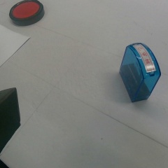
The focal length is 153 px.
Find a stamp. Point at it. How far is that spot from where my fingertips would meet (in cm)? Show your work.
Where the fingertips would meet: pixel (92, 92), depth ~ 11.2 cm
Stamp: pixel (140, 72), depth ~ 15.2 cm
Forward = object depth - fingertip depth = 15.2 - 11.2 = 4.0 cm
Right of the fingertips ~ 5.1 cm
Down from the fingertips ~ -1.8 cm
Distance = sqrt(forward**2 + right**2 + down**2) = sqrt(4.0**2 + 5.1**2 + (-1.8)**2) = 6.7 cm
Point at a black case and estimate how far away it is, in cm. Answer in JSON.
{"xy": [26, 12], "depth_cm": 29.6}
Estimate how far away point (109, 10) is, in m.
0.294
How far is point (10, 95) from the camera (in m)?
0.080
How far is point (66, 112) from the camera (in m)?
0.192
